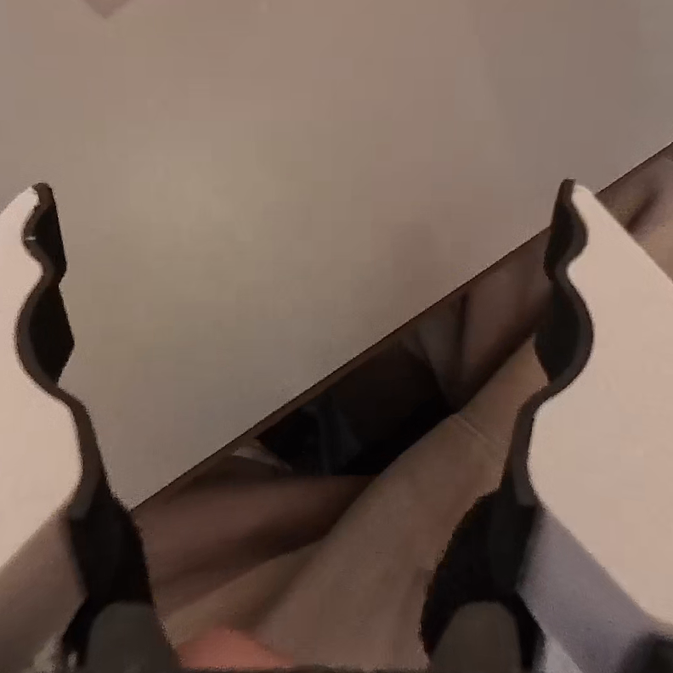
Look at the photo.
Determine whether the smooth grey table seen at (292, 54) is located at a distance greater than 140 millimetres from the camera. Reply YES or NO.
Answer: YES
how far is the spot at pixel (121, 566) from the smooth grey table seen at (292, 54) in real life
Measure in mm. Roughly is fine. Leave out the unit.
Answer: 186
Please tell me the depth of the spot at pixel (549, 600) as seen from the camera. Measure in mm. Roughly is fine. Leave out the unit.
Answer: 76
What depth does the camera see the spot at pixel (241, 426) at, in mm? Roughly is fine. Leave out the unit.
Answer: 212
Which of the two, the spot at pixel (503, 641) or the spot at pixel (200, 217), is further from the camera?
Answer: spot at pixel (200, 217)
